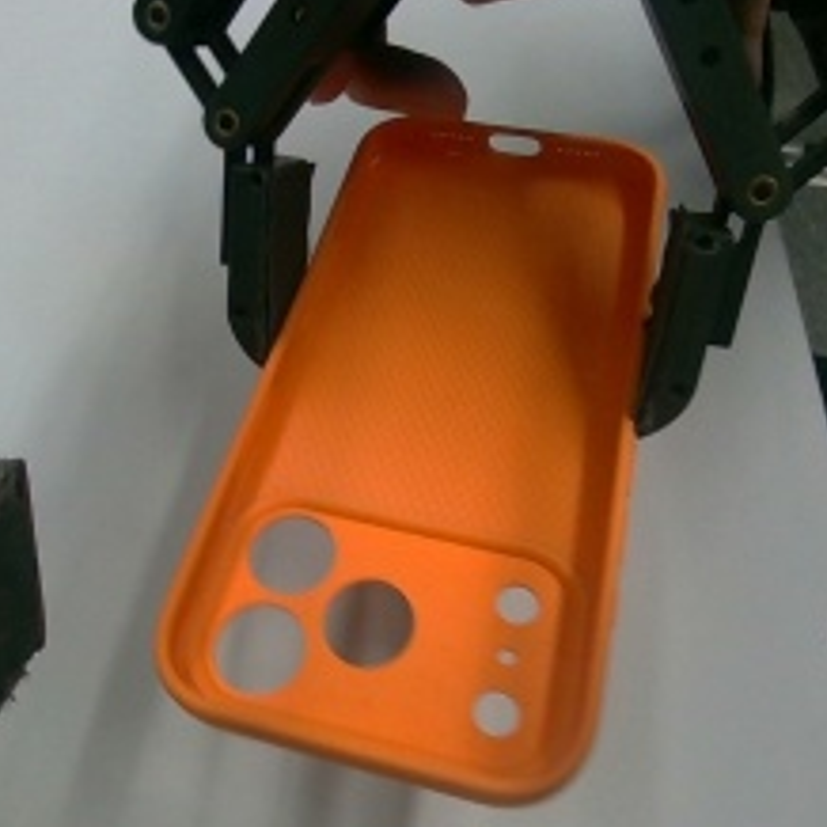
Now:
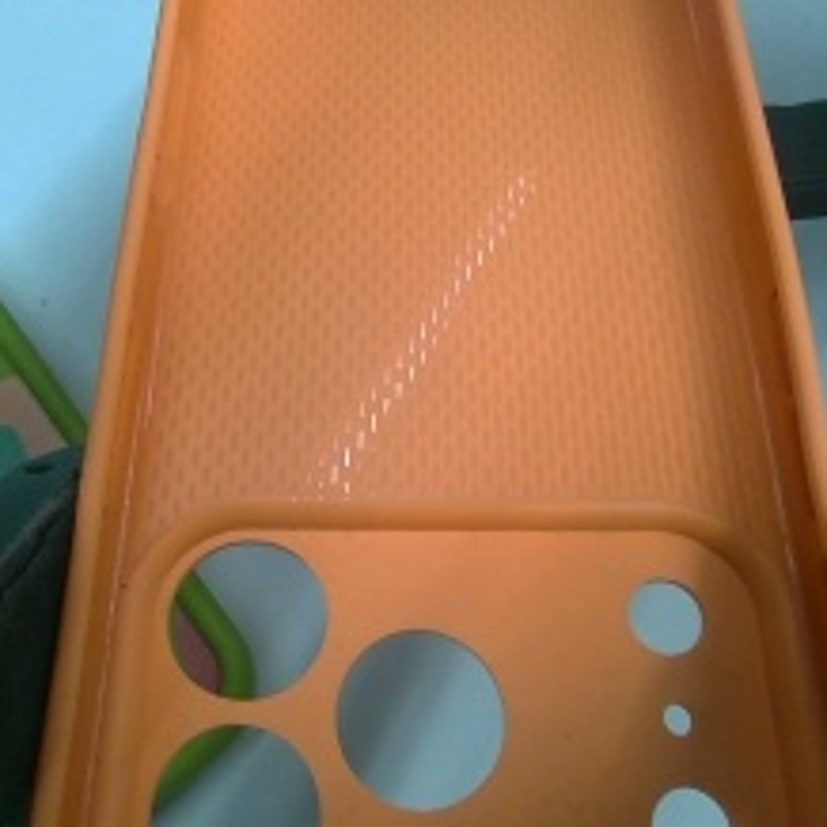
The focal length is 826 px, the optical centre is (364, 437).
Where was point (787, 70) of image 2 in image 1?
hidden
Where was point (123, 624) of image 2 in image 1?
moved
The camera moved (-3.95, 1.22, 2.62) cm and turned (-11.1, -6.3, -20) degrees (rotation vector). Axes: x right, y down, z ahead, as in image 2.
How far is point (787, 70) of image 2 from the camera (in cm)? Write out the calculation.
In image 1: hidden, so can't triangulate
Depth by eye ≈ 23.6 cm
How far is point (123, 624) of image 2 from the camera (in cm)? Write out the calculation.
In image 1: it moved, so can't triangulate
Depth by eye ≈ 7.5 cm
